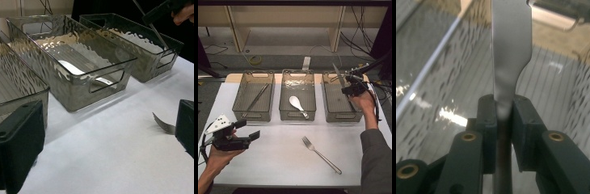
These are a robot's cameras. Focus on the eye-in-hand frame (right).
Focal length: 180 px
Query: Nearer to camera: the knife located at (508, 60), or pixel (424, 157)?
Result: the knife located at (508, 60)
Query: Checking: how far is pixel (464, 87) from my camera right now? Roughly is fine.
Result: roughly 0.23 m
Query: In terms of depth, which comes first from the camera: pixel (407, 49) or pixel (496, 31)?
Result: pixel (496, 31)
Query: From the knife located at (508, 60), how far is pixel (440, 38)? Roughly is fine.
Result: roughly 0.18 m
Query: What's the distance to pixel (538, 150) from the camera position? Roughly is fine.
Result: roughly 0.08 m
